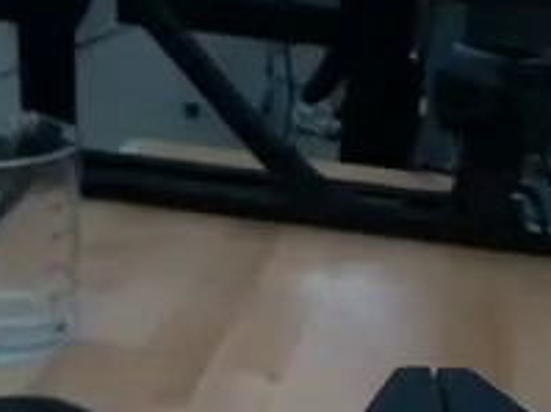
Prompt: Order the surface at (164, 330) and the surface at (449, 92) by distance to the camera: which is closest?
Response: The surface at (164, 330), it seems.

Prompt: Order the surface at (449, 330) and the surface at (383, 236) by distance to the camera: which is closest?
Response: The surface at (449, 330), it seems.

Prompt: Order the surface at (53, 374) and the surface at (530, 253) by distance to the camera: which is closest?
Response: The surface at (53, 374), it seems.

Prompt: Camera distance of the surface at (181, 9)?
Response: 47.8 inches.

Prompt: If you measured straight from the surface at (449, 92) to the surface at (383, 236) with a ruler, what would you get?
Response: Close to 5.1 inches.

